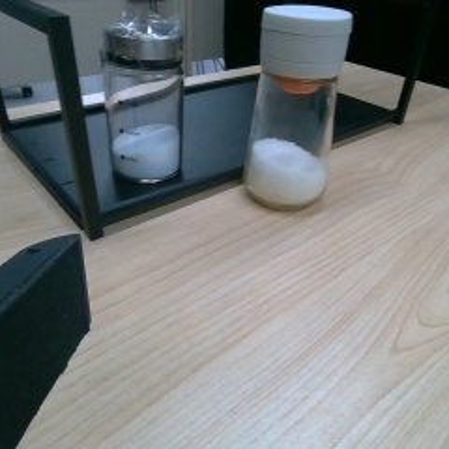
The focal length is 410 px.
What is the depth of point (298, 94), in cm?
26.8
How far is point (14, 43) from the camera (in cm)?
138.9
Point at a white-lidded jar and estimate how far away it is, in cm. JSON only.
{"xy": [305, 28], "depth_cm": 23.8}
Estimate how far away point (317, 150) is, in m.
0.29
